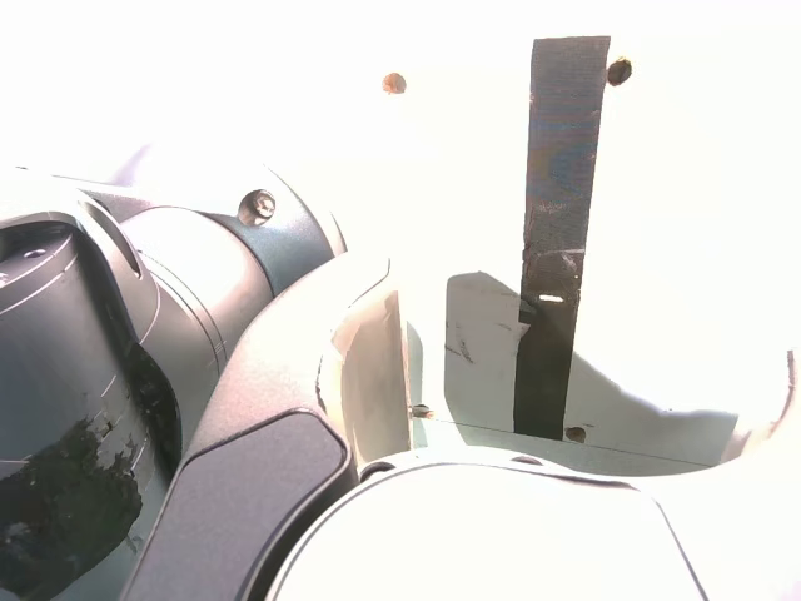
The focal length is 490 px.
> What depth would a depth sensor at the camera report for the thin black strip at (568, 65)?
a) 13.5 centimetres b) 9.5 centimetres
a
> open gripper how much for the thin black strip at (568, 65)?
1.9 centimetres
